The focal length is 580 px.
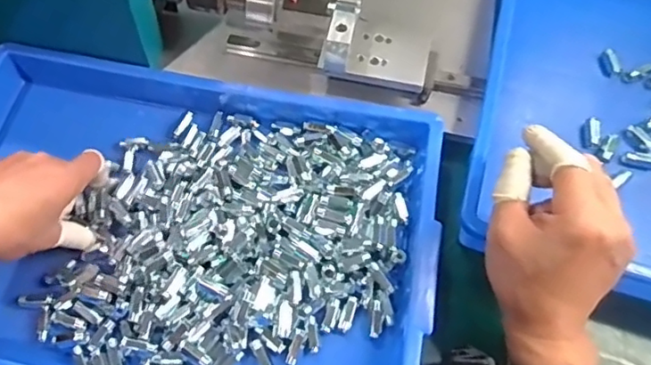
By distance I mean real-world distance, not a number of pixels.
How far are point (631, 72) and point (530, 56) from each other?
0.088 meters

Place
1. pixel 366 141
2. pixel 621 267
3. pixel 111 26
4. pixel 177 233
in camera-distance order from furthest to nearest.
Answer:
pixel 111 26 → pixel 366 141 → pixel 177 233 → pixel 621 267

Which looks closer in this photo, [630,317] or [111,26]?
[630,317]

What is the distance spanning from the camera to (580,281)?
402mm

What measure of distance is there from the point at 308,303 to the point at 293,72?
0.218m

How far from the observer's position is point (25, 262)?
0.461 metres

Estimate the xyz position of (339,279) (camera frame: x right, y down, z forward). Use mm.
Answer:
(8, 78, 472)

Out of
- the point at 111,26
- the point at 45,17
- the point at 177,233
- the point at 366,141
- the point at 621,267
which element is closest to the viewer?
the point at 621,267

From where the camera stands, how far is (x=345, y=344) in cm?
46.1

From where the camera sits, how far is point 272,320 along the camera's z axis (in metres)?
0.454

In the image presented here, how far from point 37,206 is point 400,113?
31.1cm

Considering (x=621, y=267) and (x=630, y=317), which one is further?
(x=630, y=317)

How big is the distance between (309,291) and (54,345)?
20.7 centimetres

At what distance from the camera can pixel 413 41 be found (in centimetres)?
52.7

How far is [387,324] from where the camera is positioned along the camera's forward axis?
468 mm

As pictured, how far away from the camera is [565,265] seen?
39.4 centimetres

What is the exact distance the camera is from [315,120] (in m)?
0.527

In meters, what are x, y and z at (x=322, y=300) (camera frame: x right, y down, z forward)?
(-0.006, 0.093, 0.466)

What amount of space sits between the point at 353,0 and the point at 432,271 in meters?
0.233

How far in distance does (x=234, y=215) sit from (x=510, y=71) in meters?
0.305

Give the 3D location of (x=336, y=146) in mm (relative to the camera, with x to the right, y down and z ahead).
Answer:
(7, -32, 516)

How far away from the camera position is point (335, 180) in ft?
1.656

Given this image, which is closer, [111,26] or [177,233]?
[177,233]
